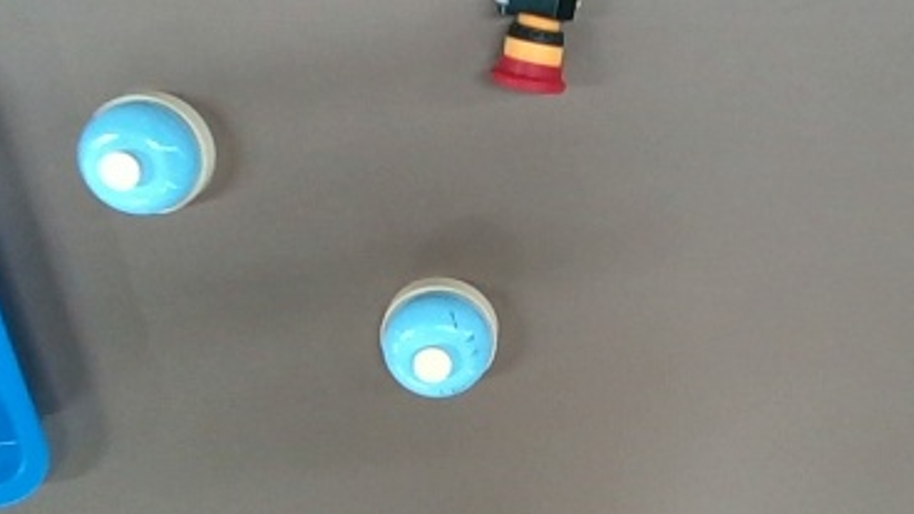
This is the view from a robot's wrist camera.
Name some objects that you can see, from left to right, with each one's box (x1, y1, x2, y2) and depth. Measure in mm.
light blue round bottle: [77, 92, 216, 216], 468 mm
light blue round bottle: [380, 278, 499, 397], 499 mm

